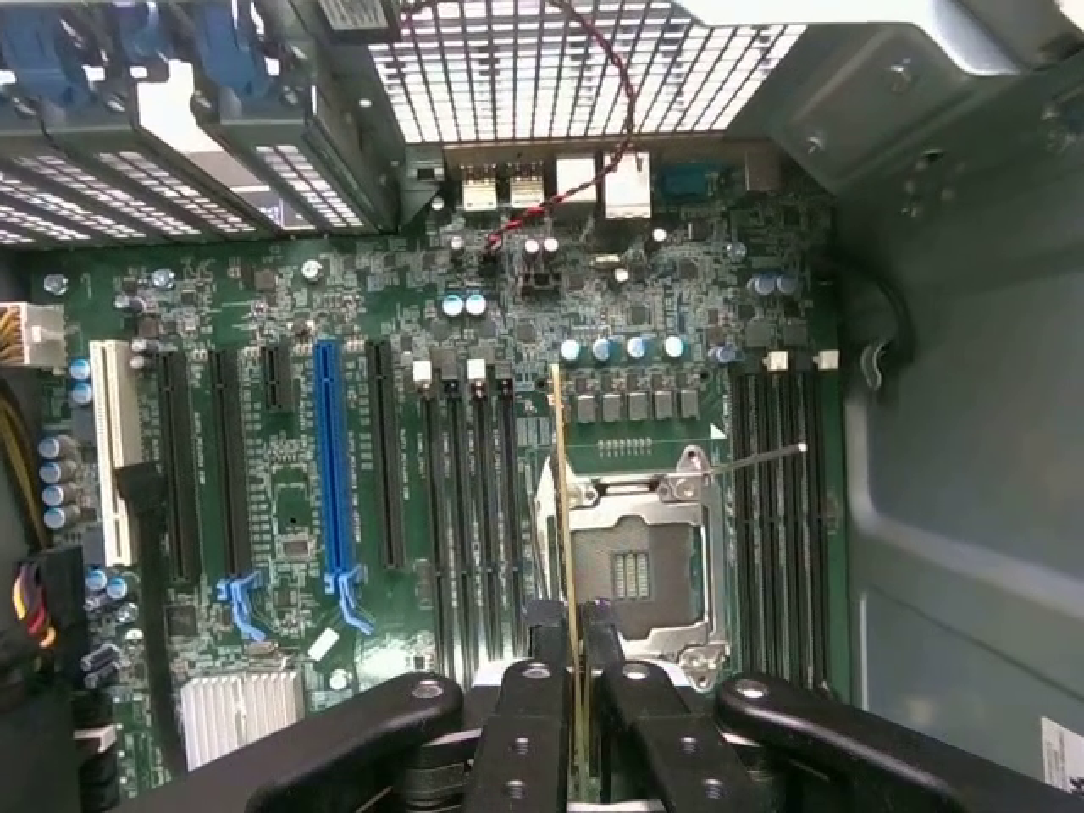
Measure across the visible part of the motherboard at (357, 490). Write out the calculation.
True size ~ 31.5 cm
Edges: (52, 529), (839, 430)
Size in pixels = sqrt((839 - 52)**2 + (529 - 430)**2) = 793 px
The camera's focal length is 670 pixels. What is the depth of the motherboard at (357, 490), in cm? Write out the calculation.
Depth = focal length * true size / size in pixels = 670 * 31.5 / 793 = 26.6 cm
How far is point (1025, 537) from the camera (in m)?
0.183
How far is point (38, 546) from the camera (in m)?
0.260
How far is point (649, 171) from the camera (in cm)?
24.0
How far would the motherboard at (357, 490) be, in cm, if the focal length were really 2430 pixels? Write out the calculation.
Depth = focal length * true size / size in pixels = 2430 * 31.5 / 793 = 96.5 cm
